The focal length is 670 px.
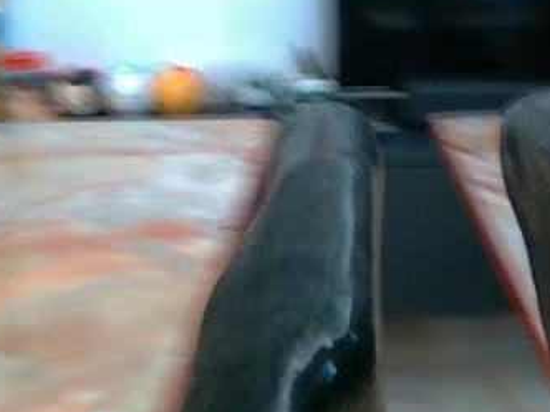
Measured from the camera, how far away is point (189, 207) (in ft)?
2.061

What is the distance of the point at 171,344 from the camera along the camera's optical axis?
16.54 inches

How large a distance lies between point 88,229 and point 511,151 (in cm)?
53.4

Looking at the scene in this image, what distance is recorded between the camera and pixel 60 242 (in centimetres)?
57.2

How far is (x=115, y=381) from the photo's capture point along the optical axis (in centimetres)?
39.2

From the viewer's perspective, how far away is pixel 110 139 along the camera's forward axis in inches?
34.90

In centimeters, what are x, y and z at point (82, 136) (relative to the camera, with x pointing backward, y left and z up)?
(-90.9, 24.9, 9.3)

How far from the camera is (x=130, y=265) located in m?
0.526

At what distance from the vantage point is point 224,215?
1.975 feet

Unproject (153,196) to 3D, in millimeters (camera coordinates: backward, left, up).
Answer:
(-663, 115, 11)

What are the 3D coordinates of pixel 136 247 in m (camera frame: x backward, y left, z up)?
(-0.553, 0.108, -0.032)

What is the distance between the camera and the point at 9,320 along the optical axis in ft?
1.519

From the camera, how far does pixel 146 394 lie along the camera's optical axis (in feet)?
1.241
